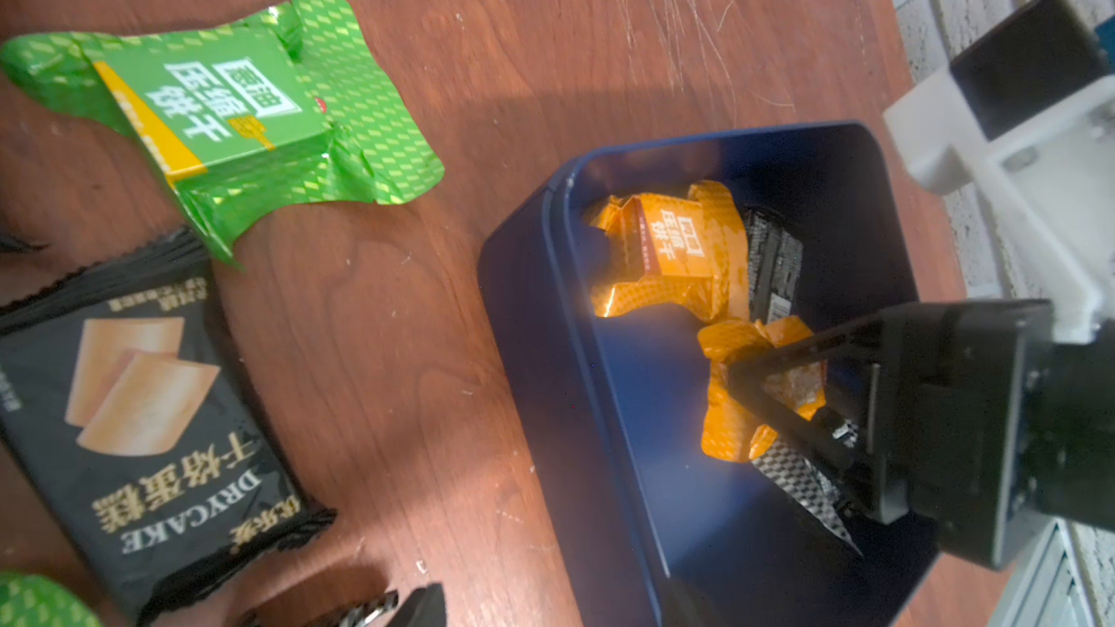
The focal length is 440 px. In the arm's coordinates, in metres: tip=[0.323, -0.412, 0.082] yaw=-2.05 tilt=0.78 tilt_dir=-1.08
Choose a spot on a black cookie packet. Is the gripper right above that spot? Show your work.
Black cookie packet: at (103, 376)
Going straight down, the gripper lands at: (466, 531)
Offset right in the image ≈ -0.093 m
Offset up in the image ≈ 0.045 m
Image right, in the arm's axes = (cos(yaw), sin(yaw)) = (cos(-2.05), sin(-2.05)) = (-0.461, -0.887)
Image up, in the arm's axes = (-sin(yaw), cos(yaw)) = (0.887, -0.461)
Move = offset right × image right + offset up × image up = -0.093 × (-0.461, -0.887) + 0.045 × (0.887, -0.461) = (0.083, 0.062) m
Goal = tip + move = (0.323, -0.412) + (0.083, 0.062) = (0.406, -0.350) m
Length of the move = √(0.083² + 0.062²) = 0.104 m
Lined up (within 0.02 m)? 0.104 ≥ 0.02, so no
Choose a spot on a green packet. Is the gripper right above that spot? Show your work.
Green packet: at (262, 109)
Going straight down, the gripper lands at: (466, 531)
Offset right in the image ≈ -0.068 m
Offset up in the image ≈ 0.115 m
Image right, in the arm's axes = (cos(yaw), sin(yaw)) = (cos(-2.05), sin(-2.05)) = (-0.461, -0.887)
Image up, in the arm's axes = (-sin(yaw), cos(yaw)) = (0.887, -0.461)
Move = offset right × image right + offset up × image up = -0.068 × (-0.461, -0.887) + 0.115 × (0.887, -0.461) = (0.133, 0.007) m
Goal = tip + move = (0.323, -0.412) + (0.133, 0.007) = (0.456, -0.405) m
Length of the move = √(0.133² + 0.007²) = 0.133 m
Lined up (within 0.02 m)? 0.133 ≥ 0.02, so no
